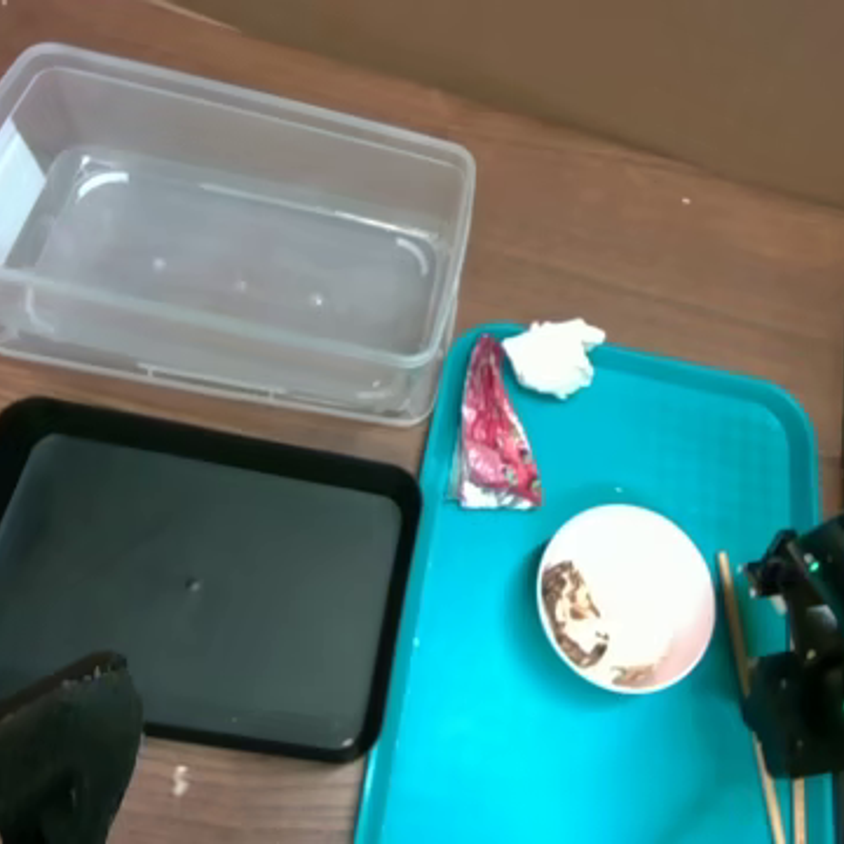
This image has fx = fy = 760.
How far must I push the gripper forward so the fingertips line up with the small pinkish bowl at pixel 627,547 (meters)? About 0.365 meters
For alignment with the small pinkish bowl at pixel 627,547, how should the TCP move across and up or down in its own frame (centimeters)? Right 8.3 centimeters / down 23.6 centimeters
